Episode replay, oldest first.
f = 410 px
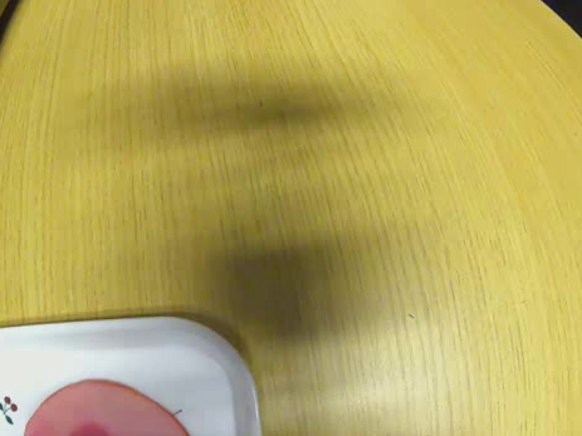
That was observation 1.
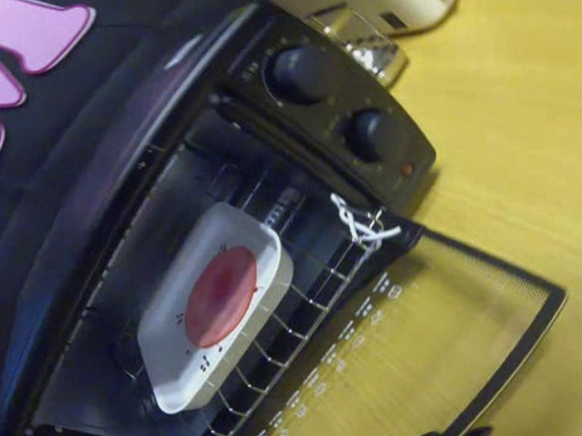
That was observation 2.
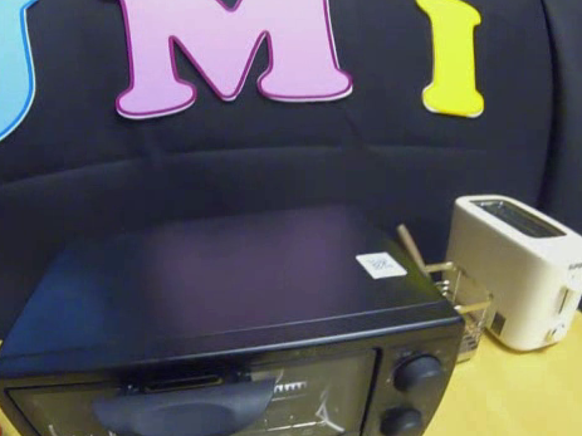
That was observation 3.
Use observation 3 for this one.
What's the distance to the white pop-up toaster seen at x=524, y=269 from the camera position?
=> About 426 mm from the camera.
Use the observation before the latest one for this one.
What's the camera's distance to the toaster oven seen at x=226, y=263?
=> Roughly 294 mm.
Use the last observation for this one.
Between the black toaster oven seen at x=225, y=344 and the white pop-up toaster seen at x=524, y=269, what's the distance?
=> It comes to 377 mm.
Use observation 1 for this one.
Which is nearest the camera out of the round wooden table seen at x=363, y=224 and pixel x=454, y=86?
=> The round wooden table seen at x=363, y=224 is in front.
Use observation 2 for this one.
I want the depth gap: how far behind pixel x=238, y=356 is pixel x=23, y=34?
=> Something like 227 mm.
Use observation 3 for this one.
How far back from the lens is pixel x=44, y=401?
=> Depth: 192 mm.
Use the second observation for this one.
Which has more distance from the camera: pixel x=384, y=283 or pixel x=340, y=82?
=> Farther: pixel x=384, y=283
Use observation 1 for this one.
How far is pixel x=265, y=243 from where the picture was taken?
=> Looks like 163 mm.
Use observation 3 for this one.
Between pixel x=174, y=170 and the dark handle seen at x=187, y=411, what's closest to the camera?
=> Closer: the dark handle seen at x=187, y=411
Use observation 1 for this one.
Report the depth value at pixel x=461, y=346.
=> Close to 153 mm.
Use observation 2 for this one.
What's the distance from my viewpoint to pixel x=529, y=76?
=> That's 298 mm.
